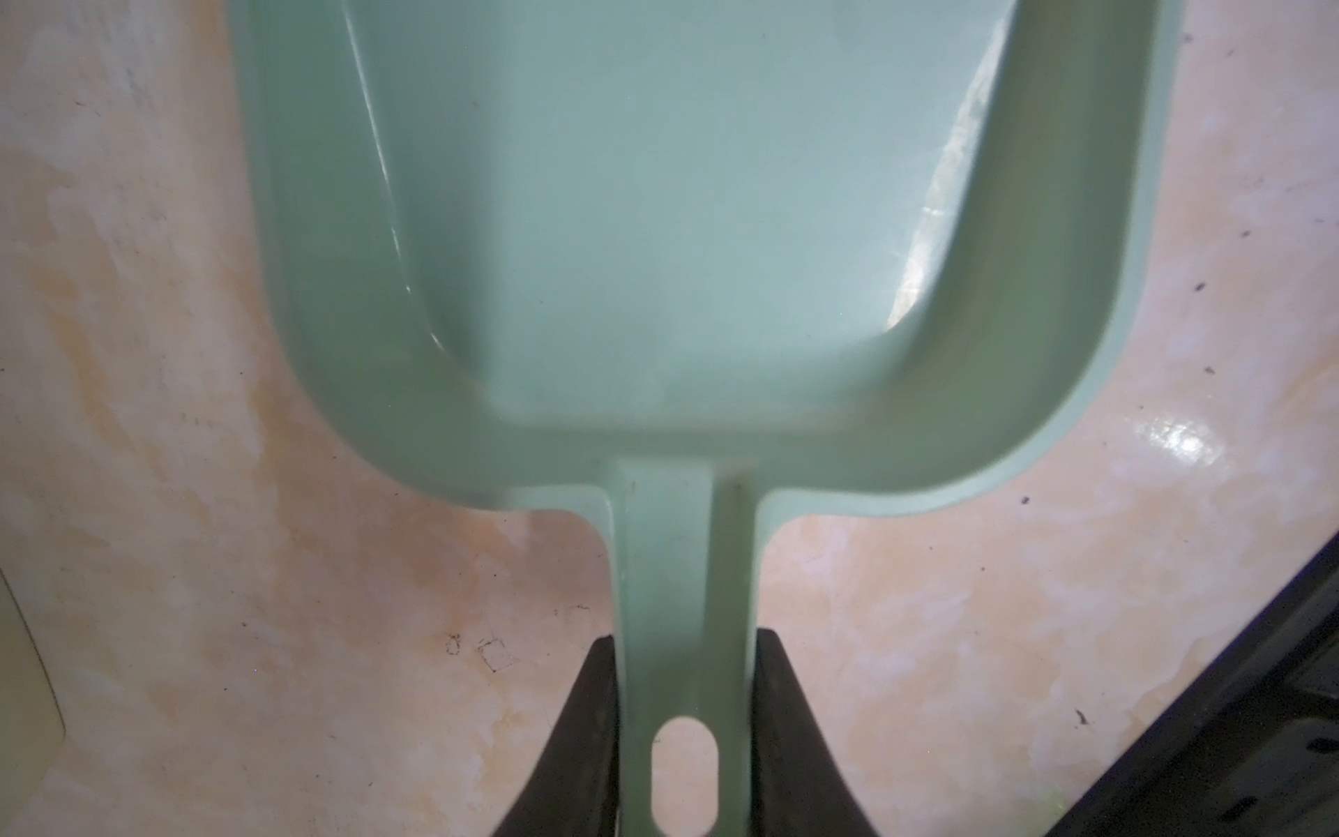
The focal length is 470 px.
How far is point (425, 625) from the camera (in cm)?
16.0
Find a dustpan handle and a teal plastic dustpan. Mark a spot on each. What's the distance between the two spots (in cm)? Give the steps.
Dustpan handle: at (685, 579), depth ≈ 8.3 cm
Teal plastic dustpan: at (699, 271), depth ≈ 10.3 cm
Difference in the image plane ≈ 5.6 cm
Depth difference = 10.3 - 8.3 = 2.0 cm
Straight-line distance = √(difference in the image plane² + depth difference²) = √(5.6² + 2.0²) = 5.9 cm
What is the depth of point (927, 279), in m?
0.103
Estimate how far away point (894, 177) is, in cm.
9.7
